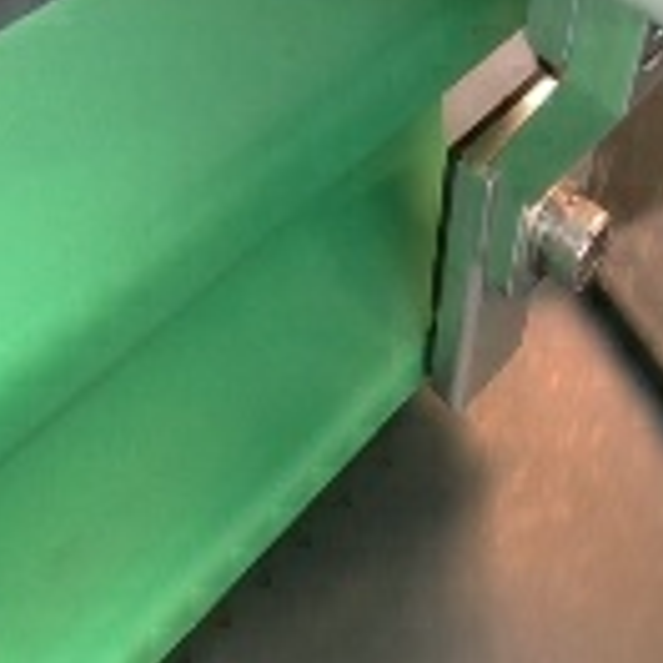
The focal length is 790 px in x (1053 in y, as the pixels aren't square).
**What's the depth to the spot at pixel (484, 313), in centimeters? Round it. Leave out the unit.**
14

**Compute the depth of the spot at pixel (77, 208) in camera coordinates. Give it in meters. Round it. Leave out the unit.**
0.09

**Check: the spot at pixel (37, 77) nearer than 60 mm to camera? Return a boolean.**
false

